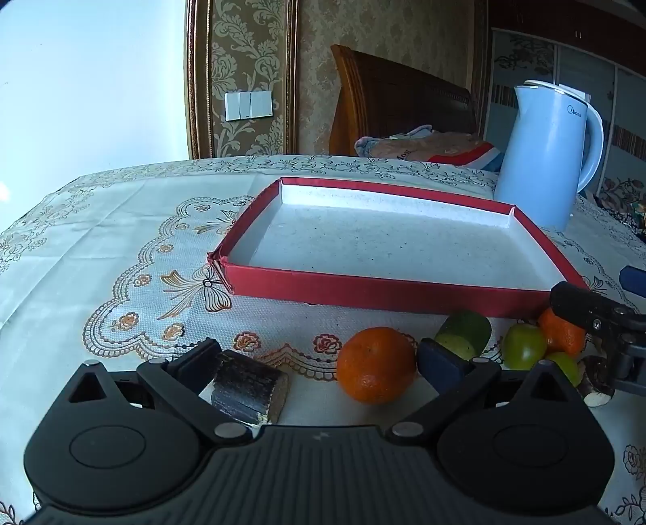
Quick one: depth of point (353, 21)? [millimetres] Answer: 1007 millimetres
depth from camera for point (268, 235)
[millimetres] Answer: 304 millimetres
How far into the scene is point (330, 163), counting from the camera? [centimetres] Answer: 55.7 centimetres
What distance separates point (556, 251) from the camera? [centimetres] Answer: 25.1 centimetres
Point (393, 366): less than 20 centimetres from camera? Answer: yes
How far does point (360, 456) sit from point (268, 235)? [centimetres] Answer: 26.9 centimetres
